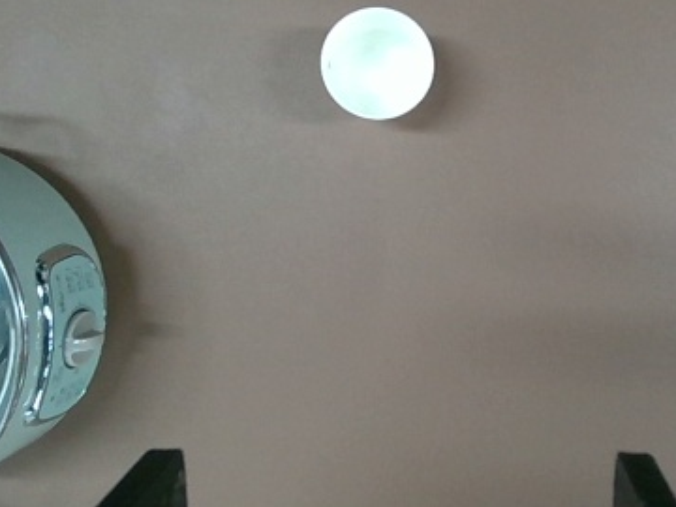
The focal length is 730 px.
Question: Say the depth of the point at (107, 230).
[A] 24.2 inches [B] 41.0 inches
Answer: A

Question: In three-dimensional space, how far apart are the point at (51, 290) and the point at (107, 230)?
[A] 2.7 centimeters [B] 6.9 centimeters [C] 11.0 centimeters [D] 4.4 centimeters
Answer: C

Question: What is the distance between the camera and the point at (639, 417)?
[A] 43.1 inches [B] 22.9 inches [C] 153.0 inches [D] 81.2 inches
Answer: B

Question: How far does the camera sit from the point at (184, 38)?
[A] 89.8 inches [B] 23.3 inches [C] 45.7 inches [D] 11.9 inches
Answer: B

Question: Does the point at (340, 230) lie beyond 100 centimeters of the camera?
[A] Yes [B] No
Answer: B

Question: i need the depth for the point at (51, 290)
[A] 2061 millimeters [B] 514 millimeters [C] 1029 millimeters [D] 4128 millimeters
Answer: B

